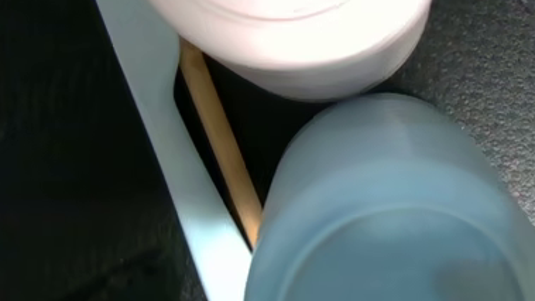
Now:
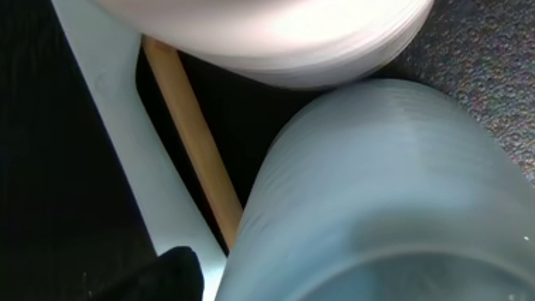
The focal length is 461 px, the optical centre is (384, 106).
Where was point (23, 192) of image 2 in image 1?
[74, 189]
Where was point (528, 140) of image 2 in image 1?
[506, 146]
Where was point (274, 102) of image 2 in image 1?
[288, 115]
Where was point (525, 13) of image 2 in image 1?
[502, 37]
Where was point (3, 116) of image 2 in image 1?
[60, 123]
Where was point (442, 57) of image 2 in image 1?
[432, 74]
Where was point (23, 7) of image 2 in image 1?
[80, 32]
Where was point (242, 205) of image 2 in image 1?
[260, 201]
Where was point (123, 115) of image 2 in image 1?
[161, 122]
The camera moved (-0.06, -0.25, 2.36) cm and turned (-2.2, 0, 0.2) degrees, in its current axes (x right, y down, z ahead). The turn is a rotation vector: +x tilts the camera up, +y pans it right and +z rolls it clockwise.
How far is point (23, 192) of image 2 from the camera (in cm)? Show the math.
Same point in image 1: (74, 189)
Lens distortion: too large to triangulate
Depth ≈ 13.1 cm
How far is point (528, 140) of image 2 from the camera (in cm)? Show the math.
Same point in image 1: (506, 146)
Lens distortion: small
With the camera's turn undone = (506, 146) rotated by (2.2, 0, -0.2) degrees = (506, 128)
Parallax in x = 506 − 528 = -22 px
Pixels from centre = 506 − 384 = 122 px
Depth = (focal length × move right − pixels from centre × move ahead) / parallax = (461 × (-0.06) − 122 × 2.36) / (-22) = (-27.66 − 287.92) / (-22) = -315.58 / (-22) = 14.3 cm
